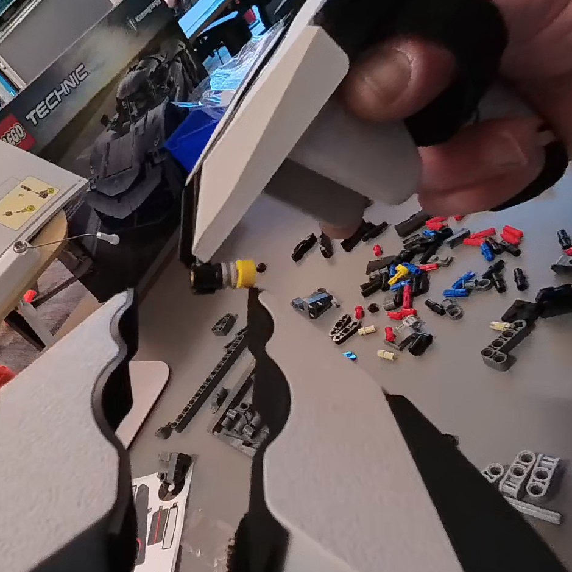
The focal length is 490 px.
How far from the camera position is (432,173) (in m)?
0.203

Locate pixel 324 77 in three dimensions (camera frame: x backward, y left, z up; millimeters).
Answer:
(-138, -8, 53)

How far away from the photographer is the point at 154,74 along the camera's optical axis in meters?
0.718

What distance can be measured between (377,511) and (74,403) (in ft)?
0.179

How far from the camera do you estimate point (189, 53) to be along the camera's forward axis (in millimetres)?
784

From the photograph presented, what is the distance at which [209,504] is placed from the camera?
0.321 m

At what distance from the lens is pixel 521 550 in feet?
0.228

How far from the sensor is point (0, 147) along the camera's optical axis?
458 mm

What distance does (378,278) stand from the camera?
0.405m

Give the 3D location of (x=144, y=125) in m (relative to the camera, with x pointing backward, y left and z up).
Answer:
(-0.691, 0.205, 0.222)

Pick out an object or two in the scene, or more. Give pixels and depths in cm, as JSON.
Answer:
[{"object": "grey table", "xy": [557, 393], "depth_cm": 27.9}]

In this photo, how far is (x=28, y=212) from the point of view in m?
0.415
